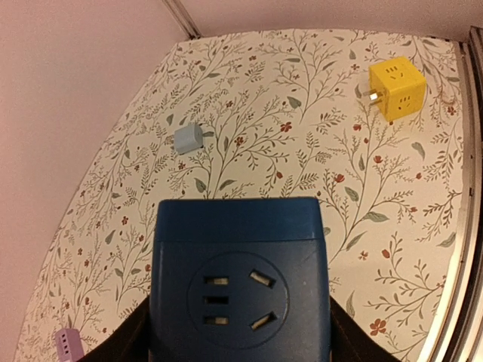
Q: What's the distance to the white plug at [189, 137] from the camera position, in centimeters? Reply in plain English.
A: The estimated depth of the white plug at [189, 137] from the camera is 40.9 centimetres.
Q: I'm wondering whether the white plug at [189, 137] is less wide than 3.5 centimetres.
A: no
